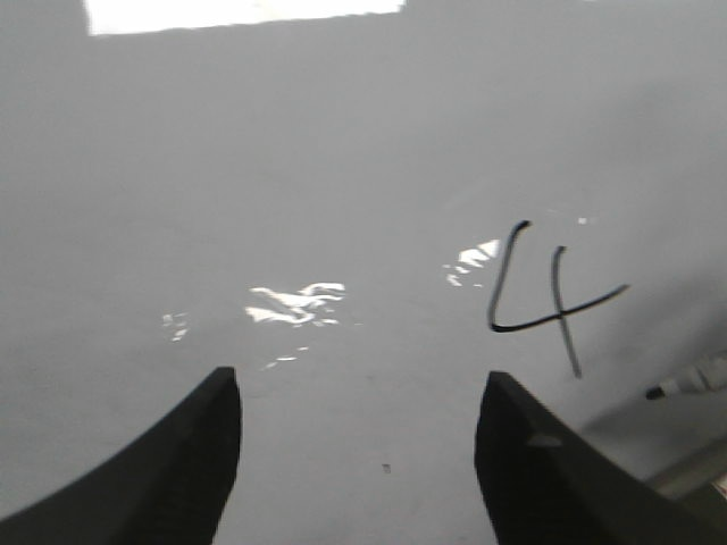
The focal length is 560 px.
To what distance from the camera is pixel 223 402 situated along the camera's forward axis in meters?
0.096

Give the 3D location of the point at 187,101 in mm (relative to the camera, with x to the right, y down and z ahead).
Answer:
(-71, -60, 228)

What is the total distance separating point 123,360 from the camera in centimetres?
21.6

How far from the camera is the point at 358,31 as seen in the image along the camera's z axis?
0.254 metres

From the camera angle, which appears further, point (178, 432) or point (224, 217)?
point (224, 217)

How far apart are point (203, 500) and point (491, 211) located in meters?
0.214

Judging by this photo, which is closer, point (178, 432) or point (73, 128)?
point (178, 432)

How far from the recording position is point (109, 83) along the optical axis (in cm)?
21.8

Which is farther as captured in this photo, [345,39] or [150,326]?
[345,39]

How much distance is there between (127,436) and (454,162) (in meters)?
0.183

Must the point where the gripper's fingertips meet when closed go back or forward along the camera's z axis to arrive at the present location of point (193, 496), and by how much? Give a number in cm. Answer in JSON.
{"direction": "back", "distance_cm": 3.5}

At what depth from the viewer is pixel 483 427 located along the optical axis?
11.1 cm

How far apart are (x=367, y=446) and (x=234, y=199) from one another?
12.2cm

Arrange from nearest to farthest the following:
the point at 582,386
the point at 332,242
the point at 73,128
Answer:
the point at 73,128, the point at 332,242, the point at 582,386

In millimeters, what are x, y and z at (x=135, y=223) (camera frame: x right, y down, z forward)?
(-89, -10, 220)

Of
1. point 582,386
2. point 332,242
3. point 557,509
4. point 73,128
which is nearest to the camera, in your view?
point 557,509

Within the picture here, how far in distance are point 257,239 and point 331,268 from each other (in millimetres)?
34

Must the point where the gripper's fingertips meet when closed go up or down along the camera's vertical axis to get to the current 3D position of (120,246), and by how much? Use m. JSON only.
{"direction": "up", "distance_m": 0.034}

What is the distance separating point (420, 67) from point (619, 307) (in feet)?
0.533

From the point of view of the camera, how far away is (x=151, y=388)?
0.719ft

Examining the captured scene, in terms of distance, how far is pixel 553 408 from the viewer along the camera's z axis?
0.282 metres

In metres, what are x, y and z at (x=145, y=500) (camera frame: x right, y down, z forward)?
(-0.026, 0.030, 0.068)

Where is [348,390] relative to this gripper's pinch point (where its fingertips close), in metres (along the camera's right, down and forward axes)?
(-0.007, 0.028, 0.129)

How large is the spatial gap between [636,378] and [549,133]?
13.8cm

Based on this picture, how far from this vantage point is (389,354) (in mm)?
253

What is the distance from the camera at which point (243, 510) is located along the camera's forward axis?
0.752 feet

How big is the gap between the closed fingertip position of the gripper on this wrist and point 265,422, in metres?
0.130
